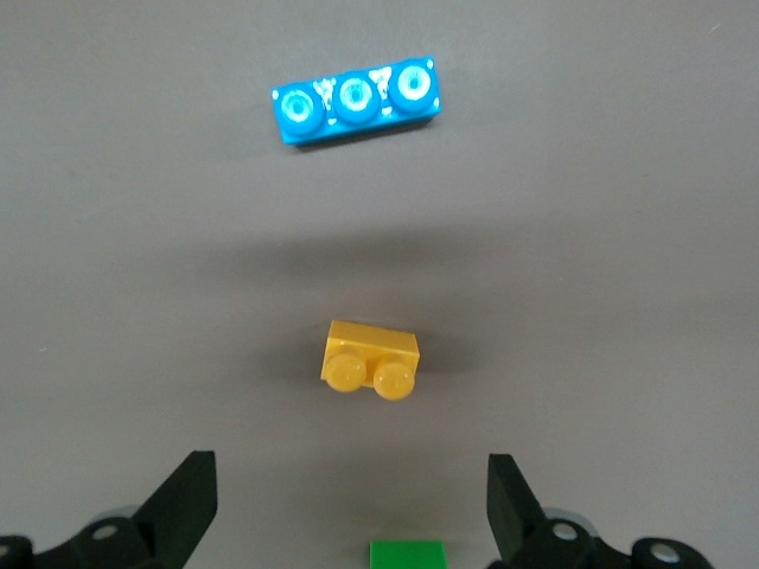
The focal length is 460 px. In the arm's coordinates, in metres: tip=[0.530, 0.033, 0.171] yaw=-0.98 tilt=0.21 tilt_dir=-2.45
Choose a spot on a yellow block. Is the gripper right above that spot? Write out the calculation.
Yellow block: pixel (364, 356)
Going straight down, the gripper lands at: (362, 304)
Offset right in the picture ≈ 0.001 m
Offset up in the picture ≈ -0.024 m
Picture right, in the arm's axes = (cos(yaw), sin(yaw)) = (cos(-0.98), sin(-0.98)) = (0.557, -0.830)
Picture up, in the arm's axes = (-sin(yaw), cos(yaw)) = (0.830, 0.557)
Move = offset right · picture right + offset up · picture up = 0.001 · (0.557, -0.830) + (-0.024) · (0.830, 0.557) = (-0.019, -0.014) m
Goal = tip + move = (0.530, 0.033) + (-0.019, -0.014) = (0.511, 0.019) m
Length of the move = √((-0.019)² + (-0.014)²) = 0.024 m
Lined up (within 0.02 m)? 0.024 ≥ 0.02, so no
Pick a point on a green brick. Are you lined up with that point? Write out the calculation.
Green brick: pixel (401, 550)
Going straight down, the gripper lands at: (362, 304)
Offset right in the picture ≈ 0.025 m
Offset up in the picture ≈ -0.216 m
Picture right, in the arm's axes = (cos(yaw), sin(yaw)) = (cos(-0.98), sin(-0.98)) = (0.557, -0.830)
Picture up, in the arm's axes = (-sin(yaw), cos(yaw)) = (0.830, 0.557)
Move = offset right · picture right + offset up · picture up = 0.025 · (0.557, -0.830) + (-0.216) · (0.830, 0.557) = (-0.165, -0.141) m
Goal = tip + move = (0.530, 0.033) + (-0.165, -0.141) = (0.365, -0.108) m
Length of the move = √((-0.165)² + (-0.141)²) = 0.217 m
Lined up (within 0.02 m)? 0.217 ≥ 0.02, so no
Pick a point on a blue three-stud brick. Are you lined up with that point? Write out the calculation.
Blue three-stud brick: pixel (357, 101)
Going straight down, the gripper lands at: (362, 304)
Offset right in the picture ≈ 0.003 m
Offset up in the picture ≈ 0.133 m
Picture right, in the arm's axes = (cos(yaw), sin(yaw)) = (cos(-0.98), sin(-0.98)) = (0.557, -0.830)
Picture up, in the arm's axes = (-sin(yaw), cos(yaw)) = (0.830, 0.557)
Move = offset right · picture right + offset up · picture up = 0.003 · (0.557, -0.830) + 0.133 · (0.830, 0.557) = (0.112, 0.072) m
Goal = tip + move = (0.530, 0.033) + (0.112, 0.072) = (0.642, 0.105) m
Length of the move = √(0.112² + 0.072²) = 0.133 m
Lined up (within 0.02 m)? 0.133 ≥ 0.02, so no
